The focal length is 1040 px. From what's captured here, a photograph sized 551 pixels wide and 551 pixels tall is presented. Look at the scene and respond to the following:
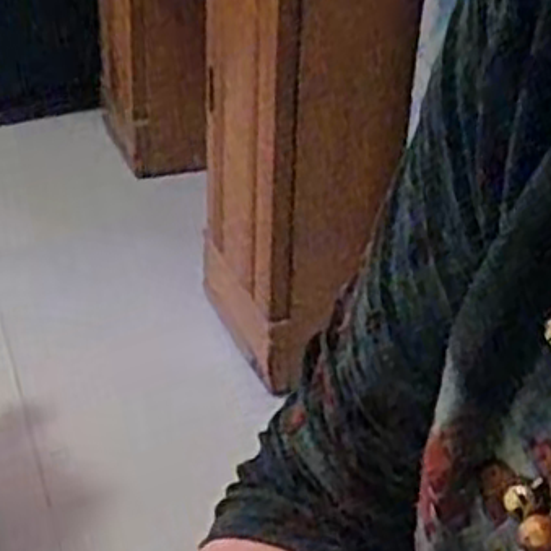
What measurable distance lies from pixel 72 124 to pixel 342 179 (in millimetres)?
894

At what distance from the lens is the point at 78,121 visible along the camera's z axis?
81.00 inches

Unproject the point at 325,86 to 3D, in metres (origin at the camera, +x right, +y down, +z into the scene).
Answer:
(0.059, -0.222, 1.218)

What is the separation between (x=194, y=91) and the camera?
1901mm

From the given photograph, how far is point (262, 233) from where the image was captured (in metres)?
1.34

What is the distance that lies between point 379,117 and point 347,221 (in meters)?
0.15

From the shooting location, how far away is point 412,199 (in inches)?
11.90

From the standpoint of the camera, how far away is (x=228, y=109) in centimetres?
137.9

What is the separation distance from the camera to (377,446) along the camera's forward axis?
0.32 m

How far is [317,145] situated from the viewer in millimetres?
1260

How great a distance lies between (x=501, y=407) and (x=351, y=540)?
9.6cm

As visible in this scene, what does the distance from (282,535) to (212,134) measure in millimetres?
1094

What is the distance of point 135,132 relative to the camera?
192.4 cm

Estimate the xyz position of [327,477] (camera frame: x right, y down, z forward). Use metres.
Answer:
(0.017, 0.064, 0.341)

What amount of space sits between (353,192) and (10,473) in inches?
21.53

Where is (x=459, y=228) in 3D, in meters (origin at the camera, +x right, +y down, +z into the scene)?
(0.049, -0.013, 0.279)

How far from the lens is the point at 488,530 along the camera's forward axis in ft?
0.87
